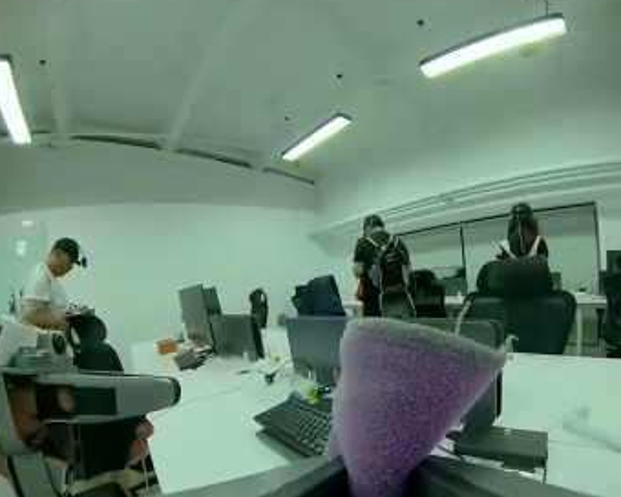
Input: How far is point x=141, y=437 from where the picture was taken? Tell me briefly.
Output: Close to 0.19 m.
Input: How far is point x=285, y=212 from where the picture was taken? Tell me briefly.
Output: Close to 5.06 m.
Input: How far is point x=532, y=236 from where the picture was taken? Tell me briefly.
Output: Close to 1.76 m.
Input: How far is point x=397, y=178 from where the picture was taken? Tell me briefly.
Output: Close to 3.99 m.
